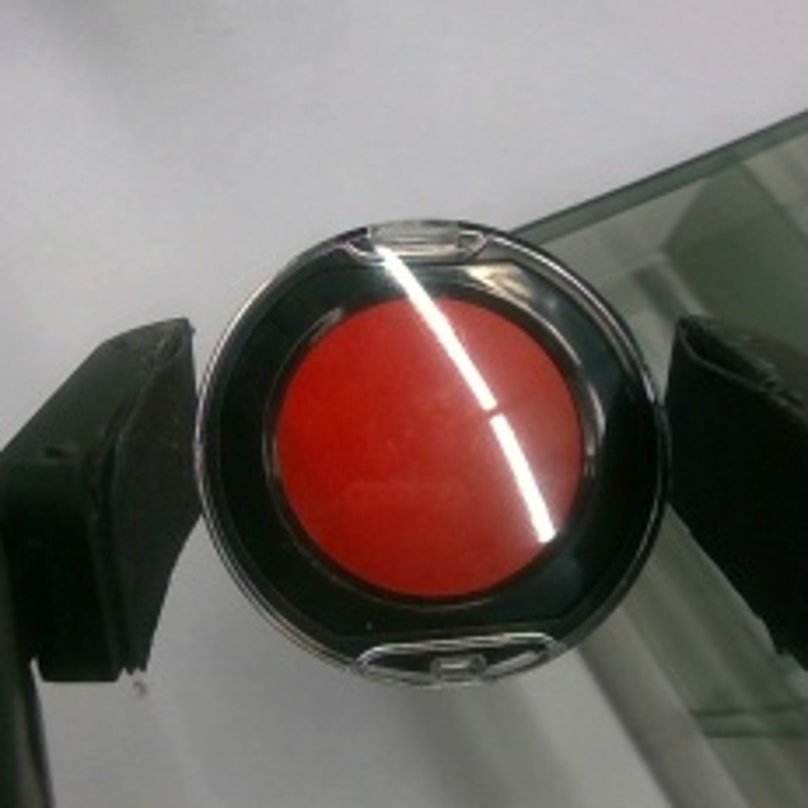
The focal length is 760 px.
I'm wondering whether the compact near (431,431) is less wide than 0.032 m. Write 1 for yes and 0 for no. 0
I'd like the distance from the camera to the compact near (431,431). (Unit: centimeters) 9 cm or so.
